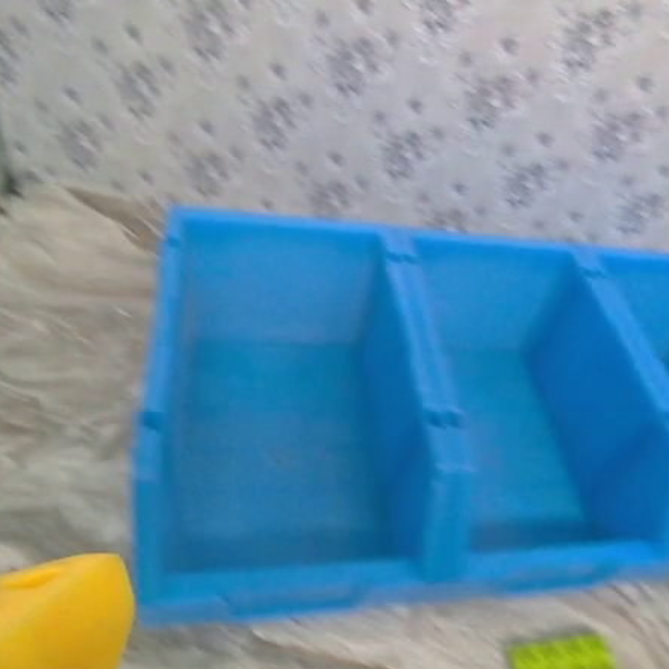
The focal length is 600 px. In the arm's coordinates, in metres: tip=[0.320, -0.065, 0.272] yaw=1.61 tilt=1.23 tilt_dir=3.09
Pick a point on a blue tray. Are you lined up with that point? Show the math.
Blue tray: at (389, 415)
Spot straight below the gripper: below the picture
Gap right in the picture ≈ 0.035 m
Gap up in the picture ≈ 0.202 m
Picture right, in the arm's axes = (cos(yaw), sin(yaw)) = (cos(1.61), sin(1.61)) = (-0.039, 0.999)
Picture up, in the arm's axes = (-sin(yaw), cos(yaw)) = (-0.999, -0.039)
Move = gap right × picture right + gap up × picture up = 0.035 × (-0.039, 0.999) + 0.202 × (-0.999, -0.039) = (-0.203, 0.027) m
New position = tip + move = (0.320, -0.065) + (-0.203, 0.027) = (0.117, -0.038) m
Length of the move = √((-0.203)² + 0.027²) = 0.205 m
Lined up (within 0.02 m)? 0.205 ≥ 0.02, so no
